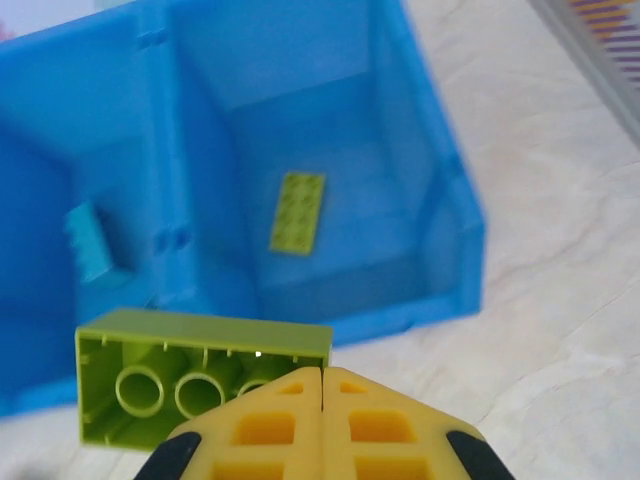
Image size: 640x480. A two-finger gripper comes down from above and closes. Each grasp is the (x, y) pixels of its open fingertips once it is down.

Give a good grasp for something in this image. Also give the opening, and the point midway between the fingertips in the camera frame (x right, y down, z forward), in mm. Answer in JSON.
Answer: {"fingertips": [[95, 204], [110, 295]], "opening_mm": 82, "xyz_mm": [-171, 5, 315]}

